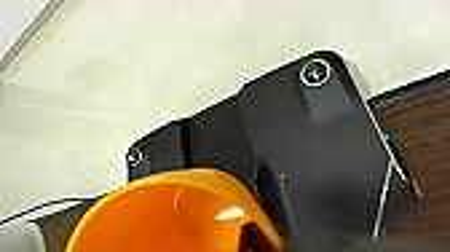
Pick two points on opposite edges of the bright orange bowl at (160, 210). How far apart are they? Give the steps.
True size ~ 9.4 cm
Opposite edges: (89, 210), (261, 210)
Size in the image = 261 - 89 = 172 px
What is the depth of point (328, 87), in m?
0.45
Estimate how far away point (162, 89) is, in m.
0.97
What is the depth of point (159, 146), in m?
0.69
